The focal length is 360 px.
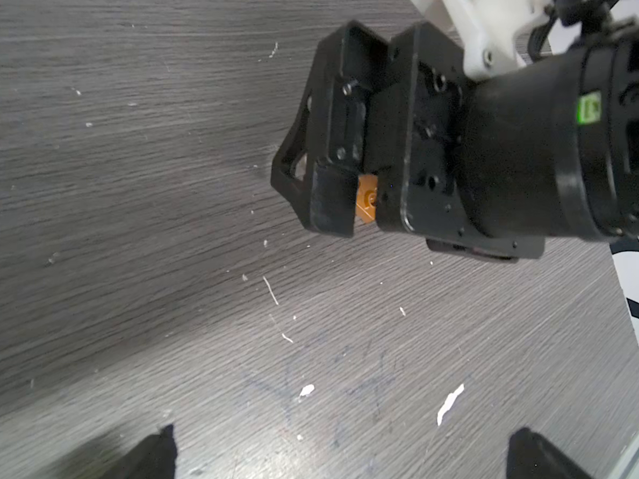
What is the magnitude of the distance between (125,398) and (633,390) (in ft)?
1.567

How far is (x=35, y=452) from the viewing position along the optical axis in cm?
14.5

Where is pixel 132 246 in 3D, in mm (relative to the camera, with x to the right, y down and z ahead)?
(-87, 3, 173)

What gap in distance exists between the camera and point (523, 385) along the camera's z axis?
0.284m

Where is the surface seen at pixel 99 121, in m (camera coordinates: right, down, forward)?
(-0.103, -0.051, 0.175)

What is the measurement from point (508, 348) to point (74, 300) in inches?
11.50

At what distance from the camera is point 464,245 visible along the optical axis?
12.7 centimetres

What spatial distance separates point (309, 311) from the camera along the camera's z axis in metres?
0.208

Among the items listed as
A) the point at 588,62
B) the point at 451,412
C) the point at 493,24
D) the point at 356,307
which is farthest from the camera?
the point at 451,412

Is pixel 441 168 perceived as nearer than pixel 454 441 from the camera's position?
Yes

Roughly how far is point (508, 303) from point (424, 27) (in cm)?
24.2

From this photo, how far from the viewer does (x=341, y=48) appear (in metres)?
0.120

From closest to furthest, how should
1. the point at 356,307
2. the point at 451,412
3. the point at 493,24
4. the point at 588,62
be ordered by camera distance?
the point at 588,62 → the point at 493,24 → the point at 356,307 → the point at 451,412

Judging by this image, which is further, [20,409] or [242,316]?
[242,316]

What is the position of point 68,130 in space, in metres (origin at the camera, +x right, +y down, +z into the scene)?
(-0.113, -0.046, 0.169)

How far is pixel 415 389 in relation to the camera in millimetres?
234

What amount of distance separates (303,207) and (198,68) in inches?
4.81

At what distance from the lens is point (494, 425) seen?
0.262 metres

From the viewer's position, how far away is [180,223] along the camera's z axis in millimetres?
184

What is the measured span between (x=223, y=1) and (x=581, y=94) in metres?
0.198

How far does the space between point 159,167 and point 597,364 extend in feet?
1.364

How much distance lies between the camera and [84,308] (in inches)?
6.31

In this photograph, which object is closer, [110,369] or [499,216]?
[499,216]
